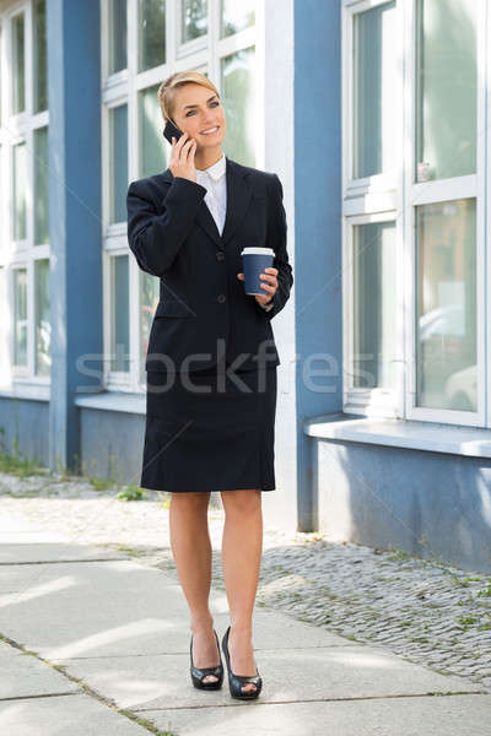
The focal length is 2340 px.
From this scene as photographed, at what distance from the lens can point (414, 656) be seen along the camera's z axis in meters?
7.85

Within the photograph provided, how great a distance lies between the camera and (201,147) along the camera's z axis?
274 inches

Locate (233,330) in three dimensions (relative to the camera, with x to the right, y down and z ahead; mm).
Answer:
(-35, -111, 6918)

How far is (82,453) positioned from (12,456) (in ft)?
9.26

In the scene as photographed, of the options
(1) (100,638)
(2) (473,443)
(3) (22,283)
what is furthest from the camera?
(3) (22,283)

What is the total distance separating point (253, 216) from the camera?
7074 mm

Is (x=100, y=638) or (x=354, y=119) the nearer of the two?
(x=100, y=638)

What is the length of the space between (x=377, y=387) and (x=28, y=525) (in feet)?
8.38

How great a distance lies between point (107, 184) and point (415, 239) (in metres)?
7.56

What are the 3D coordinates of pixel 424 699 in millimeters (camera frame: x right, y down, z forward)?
(508, 945, 6648)

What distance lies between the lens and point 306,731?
19.8ft

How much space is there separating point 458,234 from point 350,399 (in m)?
1.89

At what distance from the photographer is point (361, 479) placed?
1222 centimetres

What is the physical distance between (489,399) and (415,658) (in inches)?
134

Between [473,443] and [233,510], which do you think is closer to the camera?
[233,510]

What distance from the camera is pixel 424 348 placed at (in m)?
12.2

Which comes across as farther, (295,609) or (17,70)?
(17,70)

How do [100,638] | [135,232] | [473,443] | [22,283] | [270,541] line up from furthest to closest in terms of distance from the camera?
[22,283] → [270,541] → [473,443] → [100,638] → [135,232]

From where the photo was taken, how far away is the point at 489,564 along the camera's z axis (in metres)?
10.4

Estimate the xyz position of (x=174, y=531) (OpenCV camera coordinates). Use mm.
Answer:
(-215, 498, 7102)

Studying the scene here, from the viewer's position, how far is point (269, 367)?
6984 millimetres

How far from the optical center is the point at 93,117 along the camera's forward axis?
1944 centimetres

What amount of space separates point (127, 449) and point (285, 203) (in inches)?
212
